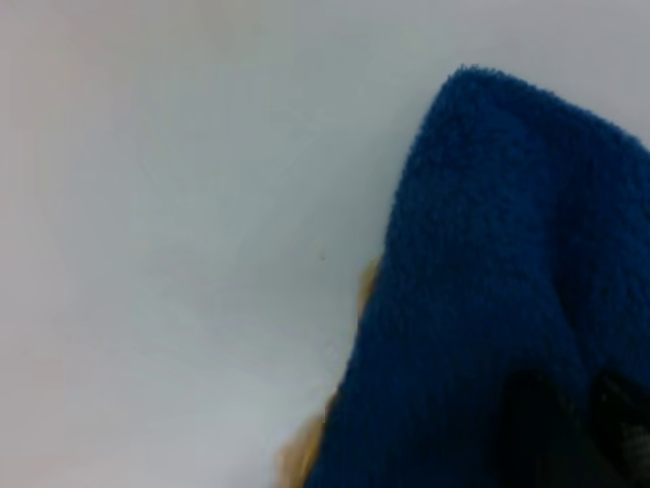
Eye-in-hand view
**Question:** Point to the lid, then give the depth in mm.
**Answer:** I can't tell, because I don't see any lid.

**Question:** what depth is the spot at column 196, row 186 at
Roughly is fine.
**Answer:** I'd say 138 mm.

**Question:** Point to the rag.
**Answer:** column 488, row 285

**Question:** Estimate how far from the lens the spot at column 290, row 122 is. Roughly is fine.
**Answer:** About 141 mm from the camera.

